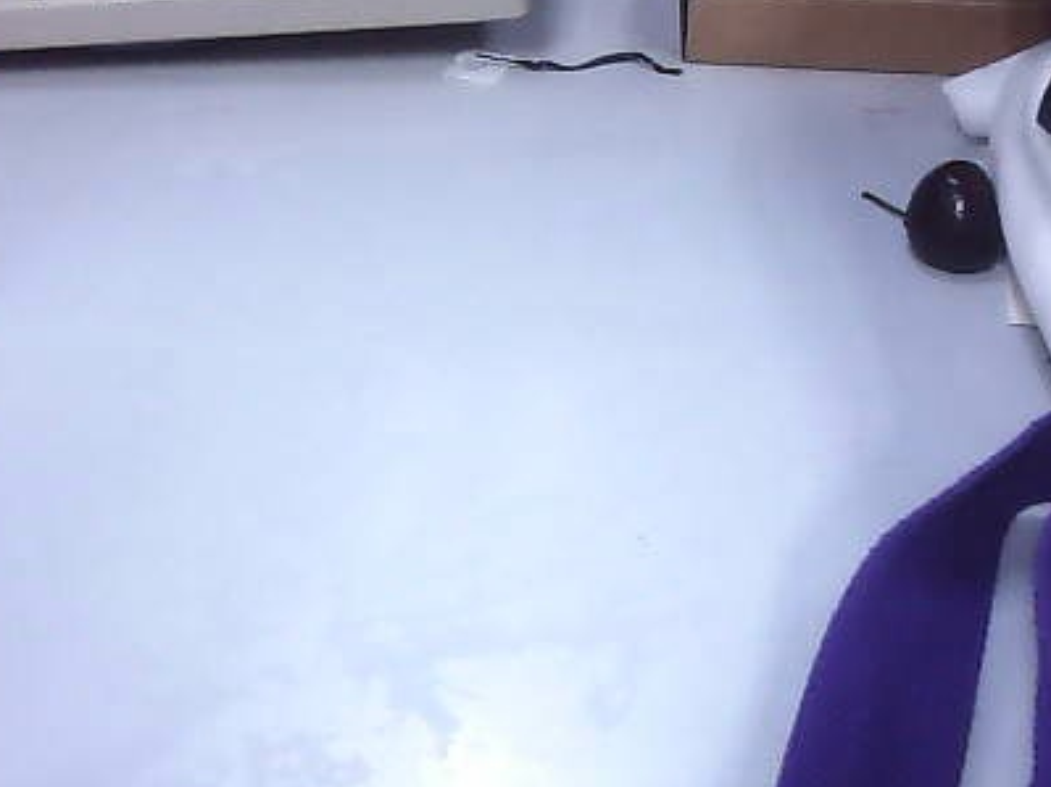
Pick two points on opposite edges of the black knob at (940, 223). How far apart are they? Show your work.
Physical size ~ 2.9 cm
Endpoints: (922, 178), (960, 274)
Apparent size = sqrt((960 - 922)**2 + (274 - 178)**2) = 103 px
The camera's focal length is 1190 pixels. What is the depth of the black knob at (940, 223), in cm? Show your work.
Depth = focal length * physical size / apparent size = 1190 * 2.9 / 103 = 33.5 cm
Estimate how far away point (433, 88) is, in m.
0.435
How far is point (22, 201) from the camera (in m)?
0.389
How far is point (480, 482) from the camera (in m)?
0.295
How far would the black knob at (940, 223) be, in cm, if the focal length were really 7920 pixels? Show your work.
Depth = focal length * physical size / apparent size = 7920 * 2.9 / 103 = 223.0 cm
